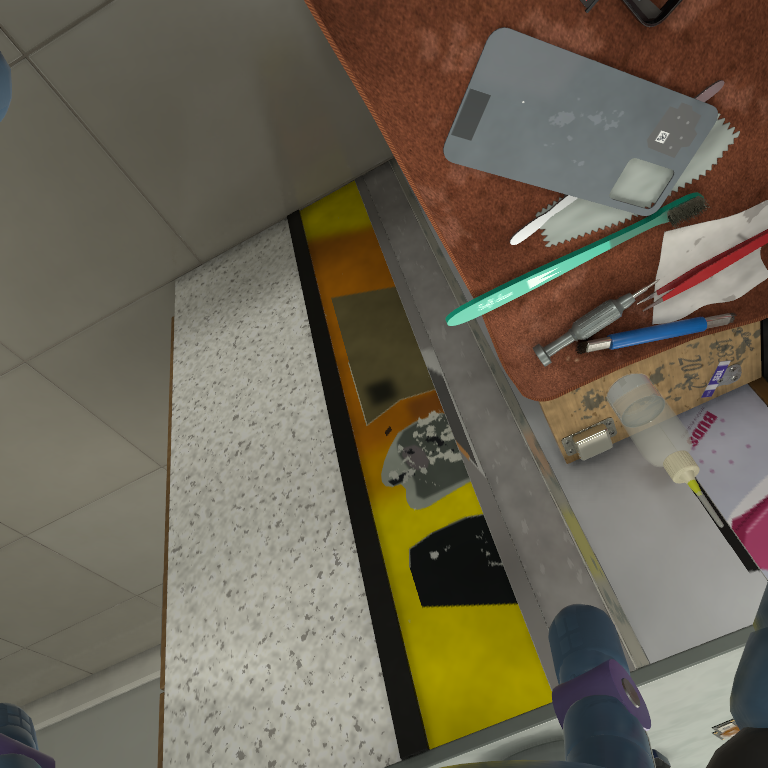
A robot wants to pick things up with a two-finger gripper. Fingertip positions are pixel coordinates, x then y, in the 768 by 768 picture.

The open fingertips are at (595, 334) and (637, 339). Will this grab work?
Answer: No

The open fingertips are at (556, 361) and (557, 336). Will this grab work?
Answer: No

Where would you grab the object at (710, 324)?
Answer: [[650, 343], [658, 312]]

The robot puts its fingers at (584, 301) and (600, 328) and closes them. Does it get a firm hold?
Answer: Yes

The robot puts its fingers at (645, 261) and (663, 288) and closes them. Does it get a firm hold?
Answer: No

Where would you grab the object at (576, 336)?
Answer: [[559, 302], [578, 353]]

